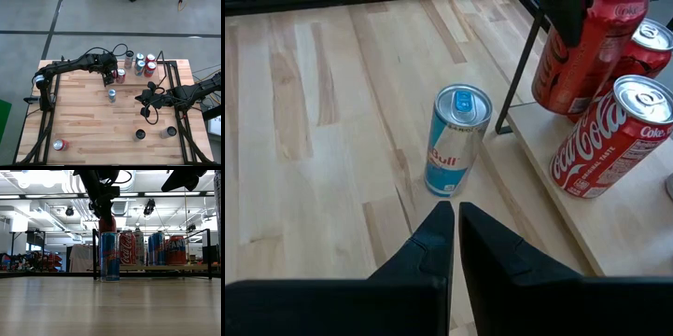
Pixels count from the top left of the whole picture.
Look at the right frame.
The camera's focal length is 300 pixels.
Teleop here, how wide is the Coca-Cola can located at <613, 135> so I can set the jaws in centimeters? Round it. Leave out the unit.
6

Give an estimate of the distance between the shelf located at <621, 224> and the blue Red Bull can located at <453, 140>. I need it in centimeters. Round it. Leave out the unit.
20

Give the depth of the shelf located at <621, 224> relative to the camera. I need it in centimeters. Round it. Leave out the unit.
32

